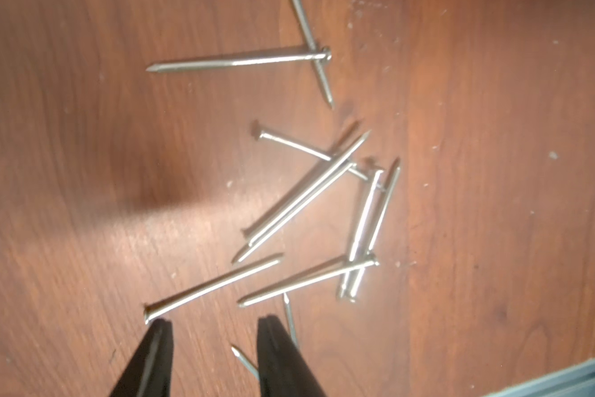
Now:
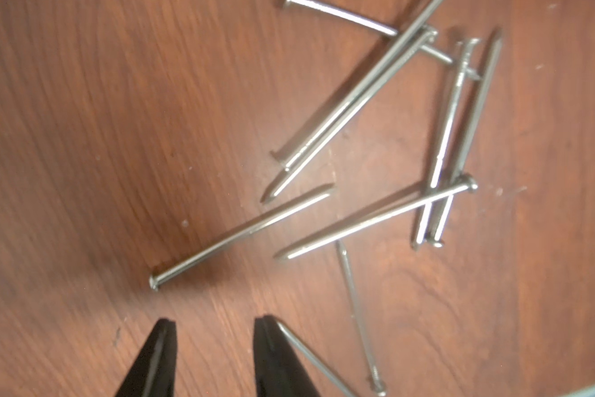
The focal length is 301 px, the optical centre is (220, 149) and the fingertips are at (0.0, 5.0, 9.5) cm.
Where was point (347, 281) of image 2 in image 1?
[289, 322]
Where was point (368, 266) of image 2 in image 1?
[304, 312]
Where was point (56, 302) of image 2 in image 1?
[68, 329]
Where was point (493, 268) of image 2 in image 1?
[392, 317]
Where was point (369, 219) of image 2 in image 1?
[307, 280]
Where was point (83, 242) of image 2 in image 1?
[96, 285]
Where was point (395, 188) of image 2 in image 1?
[326, 258]
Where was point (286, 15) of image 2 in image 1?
[258, 142]
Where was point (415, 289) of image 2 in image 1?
[337, 330]
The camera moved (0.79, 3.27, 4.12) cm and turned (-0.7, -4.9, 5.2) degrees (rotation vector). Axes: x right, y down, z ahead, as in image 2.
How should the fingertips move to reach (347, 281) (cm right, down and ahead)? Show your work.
Same point in image 1: (289, 322)
Lens distortion: small, but non-square pixels can throw off triangulation
Depth by eye ~ 12.4 cm
Right of the camera ~ 5.3 cm
Down from the camera ~ 5.1 cm
Offset = (right, down, depth) - fingertips = (5.3, 5.1, 12.4) - (0.0, 5.0, 9.5) = (5.3, 0.1, 2.9) cm
Between the fingers? no
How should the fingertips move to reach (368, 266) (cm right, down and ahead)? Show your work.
Same point in image 1: (304, 312)
Lens distortion: small, but non-square pixels can throw off triangulation
Depth by eye ~ 12.4 cm
Right of the camera ~ 6.1 cm
Down from the camera ~ 4.5 cm
Offset = (right, down, depth) - fingertips = (6.1, 4.5, 12.4) - (0.0, 5.0, 9.5) = (6.1, -0.5, 2.9) cm
Between the fingers? no
